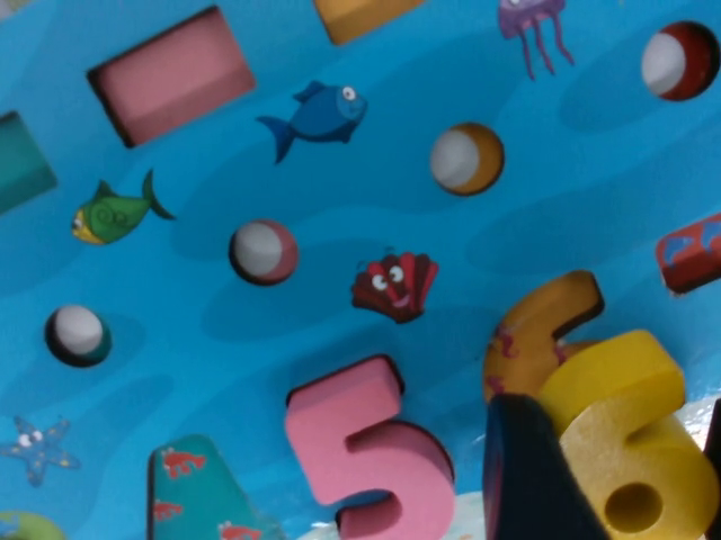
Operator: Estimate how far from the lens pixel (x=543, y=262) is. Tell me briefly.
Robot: Roughly 12.4 centimeters.
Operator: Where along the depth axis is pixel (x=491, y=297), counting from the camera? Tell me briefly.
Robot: 12.6 centimeters or so.
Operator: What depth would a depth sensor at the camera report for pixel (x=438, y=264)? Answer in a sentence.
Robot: It's 12.4 centimeters away.
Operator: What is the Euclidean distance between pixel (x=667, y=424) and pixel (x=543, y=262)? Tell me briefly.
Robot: roughly 3.4 centimeters
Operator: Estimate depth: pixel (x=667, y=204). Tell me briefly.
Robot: Roughly 12.0 centimeters from the viewpoint.
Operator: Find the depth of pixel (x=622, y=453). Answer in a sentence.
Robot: It's about 10.7 centimeters away.
